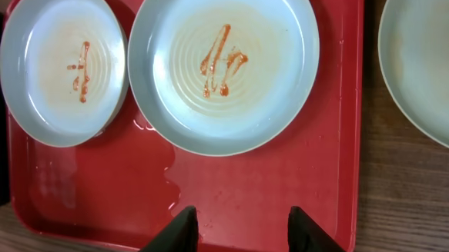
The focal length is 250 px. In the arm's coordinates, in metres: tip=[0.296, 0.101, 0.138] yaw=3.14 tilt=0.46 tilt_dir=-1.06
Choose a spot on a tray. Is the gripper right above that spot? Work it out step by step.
Tray: pixel (100, 191)
Where the gripper would land: (280, 158)
Gap right in the picture ≈ -0.212 m
Gap up in the picture ≈ -0.049 m
Picture right, in the arm's axes = (cos(yaw), sin(yaw)) = (cos(3.14), sin(3.14)) = (-1.000, 0.002)
Picture up, in the arm's axes = (-sin(yaw), cos(yaw)) = (-0.002, -1.000)
Move = gap right × picture right + gap up × picture up = -0.212 × (-1.000, 0.002) + (-0.049) × (-0.002, -1.000) = (0.212, 0.049) m
Goal = tip + move = (0.296, 0.101) + (0.212, 0.049) = (0.508, 0.150) m
Distance to move = √(0.212² + 0.049²) = 0.218 m
Lined up (within 0.02 m)? 0.218 ≥ 0.02, so no
